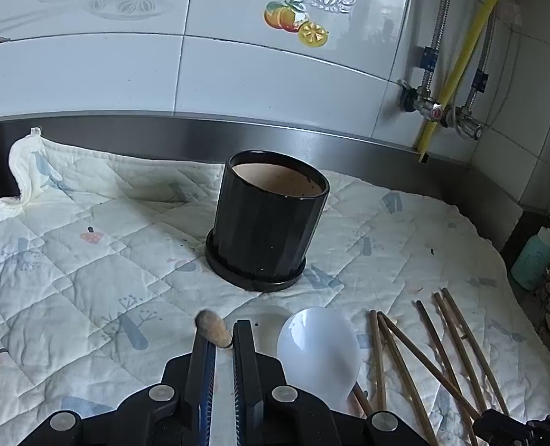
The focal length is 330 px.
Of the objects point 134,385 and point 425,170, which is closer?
point 134,385

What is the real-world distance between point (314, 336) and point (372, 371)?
0.07 m

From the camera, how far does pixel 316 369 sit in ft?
0.84

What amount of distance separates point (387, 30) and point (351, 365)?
18.98 inches

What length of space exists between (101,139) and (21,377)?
30.3 cm

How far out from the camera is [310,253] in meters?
0.41

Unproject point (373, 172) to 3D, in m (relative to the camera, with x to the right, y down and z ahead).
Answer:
(0.174, -0.089, 0.552)

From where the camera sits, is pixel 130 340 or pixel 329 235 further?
pixel 329 235

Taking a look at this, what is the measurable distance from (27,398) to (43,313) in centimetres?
8.6

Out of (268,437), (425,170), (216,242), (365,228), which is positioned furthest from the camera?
(425,170)

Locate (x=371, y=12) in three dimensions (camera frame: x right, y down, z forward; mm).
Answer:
(161, -325, 413)

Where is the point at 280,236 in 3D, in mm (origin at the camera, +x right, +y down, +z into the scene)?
(5, 12, 303)

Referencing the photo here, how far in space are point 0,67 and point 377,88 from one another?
0.57m

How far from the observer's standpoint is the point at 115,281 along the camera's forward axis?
0.28m

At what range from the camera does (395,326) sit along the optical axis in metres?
0.32

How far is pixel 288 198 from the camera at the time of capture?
27.9 centimetres

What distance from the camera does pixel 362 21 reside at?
41.8 centimetres

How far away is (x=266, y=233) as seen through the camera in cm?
29.8

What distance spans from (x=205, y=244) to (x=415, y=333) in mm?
260

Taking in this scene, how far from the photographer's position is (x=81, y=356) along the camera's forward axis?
207 mm

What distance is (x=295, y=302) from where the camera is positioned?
0.33m

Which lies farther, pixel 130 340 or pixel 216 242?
pixel 216 242

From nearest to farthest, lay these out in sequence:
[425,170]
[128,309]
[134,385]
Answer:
[134,385], [128,309], [425,170]
